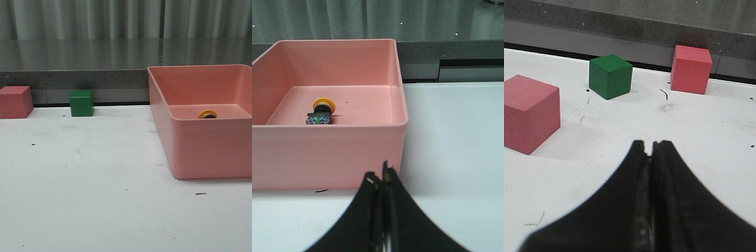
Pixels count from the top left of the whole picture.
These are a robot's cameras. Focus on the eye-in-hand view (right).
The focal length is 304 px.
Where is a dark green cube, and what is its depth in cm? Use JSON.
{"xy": [610, 76], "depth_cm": 44.2}
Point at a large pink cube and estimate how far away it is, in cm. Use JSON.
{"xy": [520, 114], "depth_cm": 31.4}
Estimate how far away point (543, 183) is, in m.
0.31
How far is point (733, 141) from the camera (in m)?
0.42
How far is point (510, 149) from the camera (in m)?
0.34
